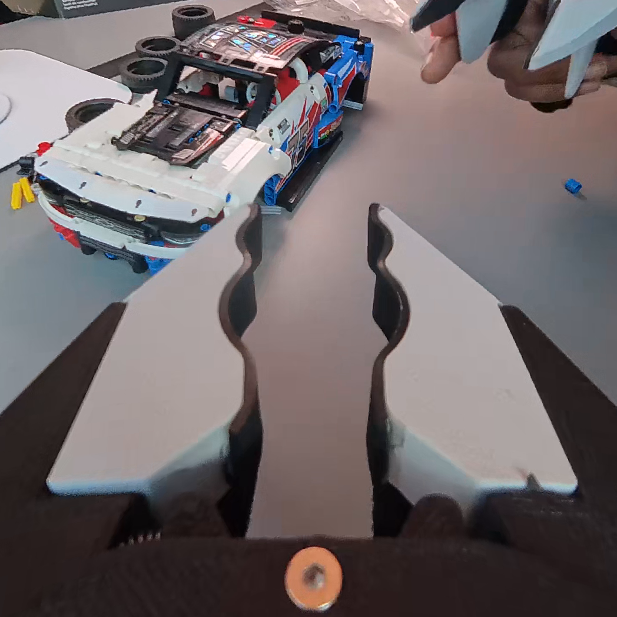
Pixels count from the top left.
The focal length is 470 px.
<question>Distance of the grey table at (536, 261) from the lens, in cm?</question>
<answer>~27.5 centimeters.</answer>
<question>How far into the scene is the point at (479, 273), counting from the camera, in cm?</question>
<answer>~26.6 centimeters.</answer>
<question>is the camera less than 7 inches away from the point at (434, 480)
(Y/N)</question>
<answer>Y.</answer>
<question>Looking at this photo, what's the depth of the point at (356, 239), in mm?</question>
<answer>~280 millimeters.</answer>
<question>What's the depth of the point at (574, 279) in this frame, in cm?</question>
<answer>~26.7 centimeters.</answer>
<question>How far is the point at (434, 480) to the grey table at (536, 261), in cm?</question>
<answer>~24.1 centimeters.</answer>
